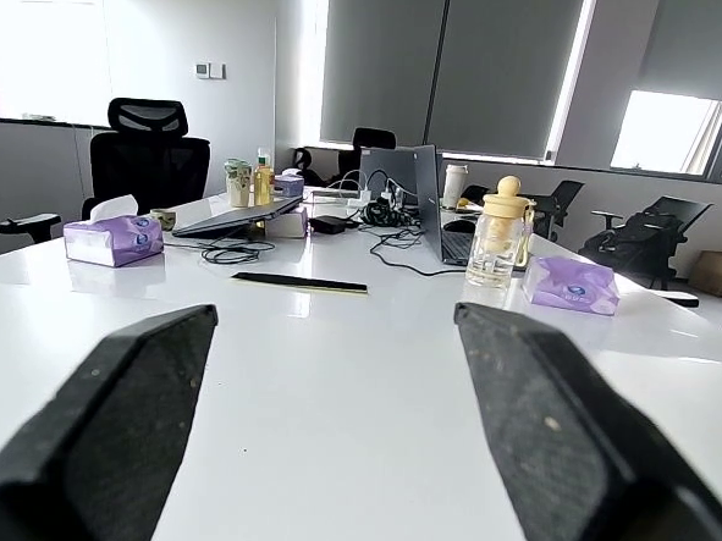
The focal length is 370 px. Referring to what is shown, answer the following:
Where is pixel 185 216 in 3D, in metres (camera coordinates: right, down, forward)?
(-0.476, -0.145, 0.996)

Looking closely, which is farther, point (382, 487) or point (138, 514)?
point (382, 487)

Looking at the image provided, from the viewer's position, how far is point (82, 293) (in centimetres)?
48.1

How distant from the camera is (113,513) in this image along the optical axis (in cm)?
5.7

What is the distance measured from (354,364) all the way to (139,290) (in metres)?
0.338

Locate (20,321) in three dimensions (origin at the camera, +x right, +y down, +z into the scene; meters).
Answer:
(-0.379, 0.057, 0.393)

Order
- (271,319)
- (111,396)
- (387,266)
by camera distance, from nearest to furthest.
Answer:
(111,396), (271,319), (387,266)

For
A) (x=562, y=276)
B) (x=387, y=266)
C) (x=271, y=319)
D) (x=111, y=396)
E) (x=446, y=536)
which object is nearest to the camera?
(x=111, y=396)

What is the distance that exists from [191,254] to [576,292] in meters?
0.665

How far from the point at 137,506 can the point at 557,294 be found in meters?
0.640

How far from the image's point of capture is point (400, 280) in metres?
0.662

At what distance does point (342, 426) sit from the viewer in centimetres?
29.1

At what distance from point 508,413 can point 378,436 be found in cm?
23.4

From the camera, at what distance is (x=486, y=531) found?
0.217m

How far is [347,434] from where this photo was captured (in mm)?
282

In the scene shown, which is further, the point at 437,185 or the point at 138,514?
the point at 437,185

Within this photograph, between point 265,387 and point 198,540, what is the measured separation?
0.465ft

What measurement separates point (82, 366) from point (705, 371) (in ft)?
1.962

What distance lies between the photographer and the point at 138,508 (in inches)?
2.50

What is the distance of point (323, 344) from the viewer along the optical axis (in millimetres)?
413

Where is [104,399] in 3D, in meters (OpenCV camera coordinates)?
(-0.041, 0.021, 0.057)

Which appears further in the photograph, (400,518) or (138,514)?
(400,518)

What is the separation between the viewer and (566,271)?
2.004 ft
